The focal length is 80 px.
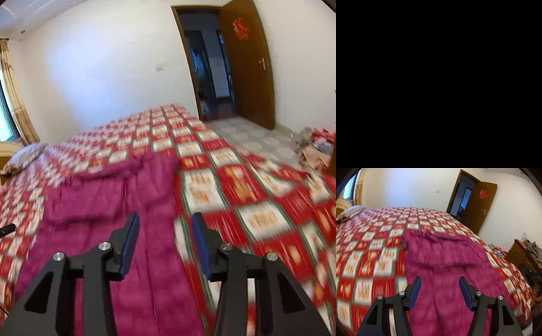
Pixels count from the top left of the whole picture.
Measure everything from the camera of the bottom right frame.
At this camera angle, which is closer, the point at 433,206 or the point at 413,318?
the point at 413,318

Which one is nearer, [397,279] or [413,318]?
[413,318]

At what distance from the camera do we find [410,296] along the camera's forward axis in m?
0.072

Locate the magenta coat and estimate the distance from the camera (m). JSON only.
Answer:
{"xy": [445, 258], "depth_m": 0.331}

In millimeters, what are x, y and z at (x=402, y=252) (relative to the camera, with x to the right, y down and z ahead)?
(-153, -17, 296)

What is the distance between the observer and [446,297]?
0.218 metres

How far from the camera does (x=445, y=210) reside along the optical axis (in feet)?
6.960

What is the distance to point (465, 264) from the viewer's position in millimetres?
335

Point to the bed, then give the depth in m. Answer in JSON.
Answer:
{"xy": [374, 248], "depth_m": 0.268}

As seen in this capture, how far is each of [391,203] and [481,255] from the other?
2228 mm

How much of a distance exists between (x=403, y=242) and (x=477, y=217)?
245.6 cm

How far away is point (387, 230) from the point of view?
407 millimetres

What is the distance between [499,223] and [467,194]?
293.1 cm

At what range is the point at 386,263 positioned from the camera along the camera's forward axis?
23.3 centimetres

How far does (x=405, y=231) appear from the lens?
44.7 cm

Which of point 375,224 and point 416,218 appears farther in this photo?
point 416,218

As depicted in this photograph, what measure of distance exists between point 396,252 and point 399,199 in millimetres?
2016

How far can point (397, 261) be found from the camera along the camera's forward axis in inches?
10.12

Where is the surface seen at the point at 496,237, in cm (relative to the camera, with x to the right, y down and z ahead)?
(148.8, -49.9, 164.1)
